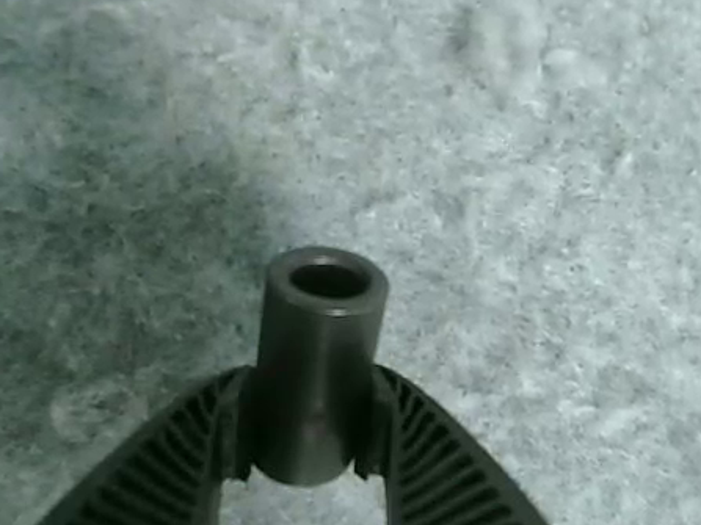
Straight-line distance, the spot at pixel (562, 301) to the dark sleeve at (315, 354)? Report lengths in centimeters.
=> ~8.1 cm
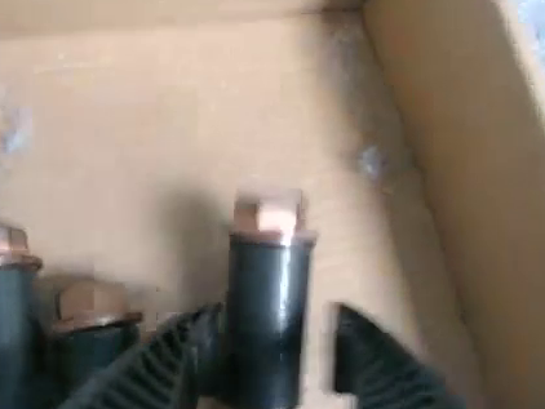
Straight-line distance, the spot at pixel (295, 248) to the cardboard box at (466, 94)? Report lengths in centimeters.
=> ~6.8 cm
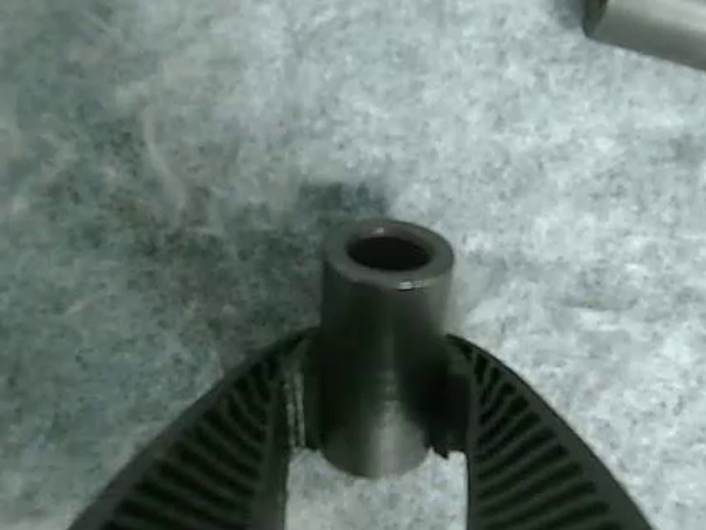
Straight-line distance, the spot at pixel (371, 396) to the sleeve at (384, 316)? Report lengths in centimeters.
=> ~1.3 cm
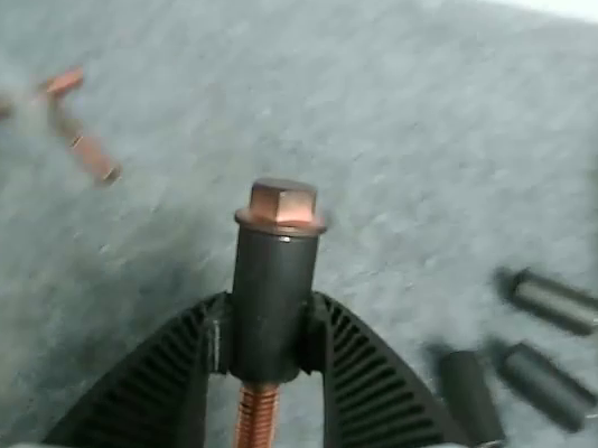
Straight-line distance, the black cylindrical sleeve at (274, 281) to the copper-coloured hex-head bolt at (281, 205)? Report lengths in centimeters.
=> ~1.6 cm
